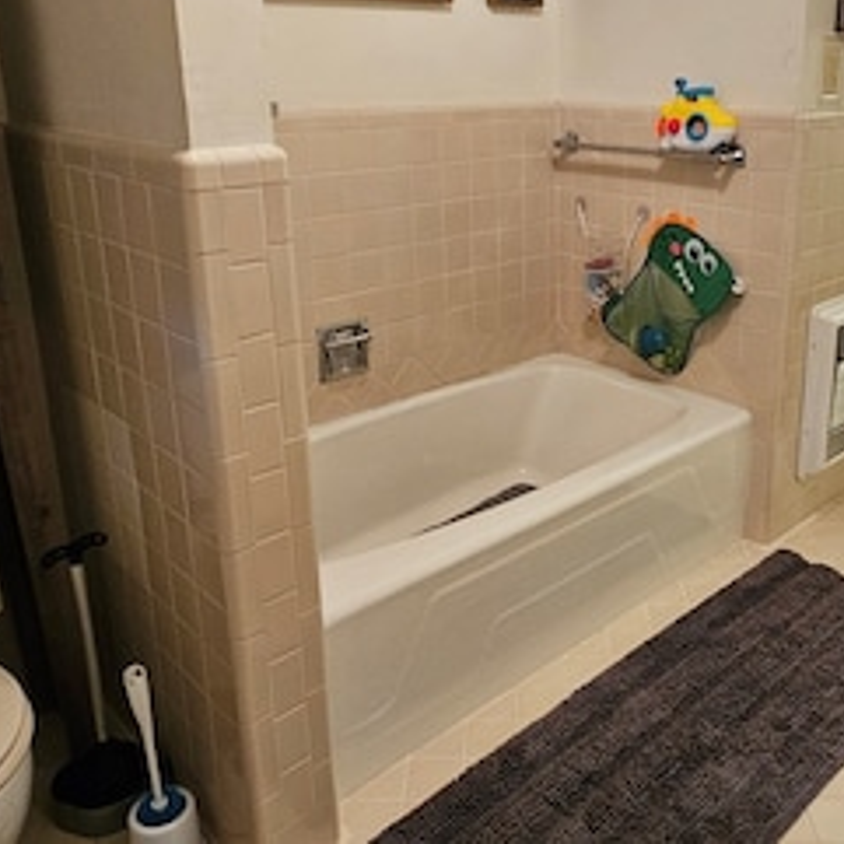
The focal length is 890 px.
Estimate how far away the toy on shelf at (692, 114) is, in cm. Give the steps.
Edges: (654, 124), (739, 124)
Actual size ~ 21.5 cm
Size in the image = 739 - 654 = 85 px
Depth = focal length * actual size / size in the image = 890 * 21.5 / 85 = 225.1 cm
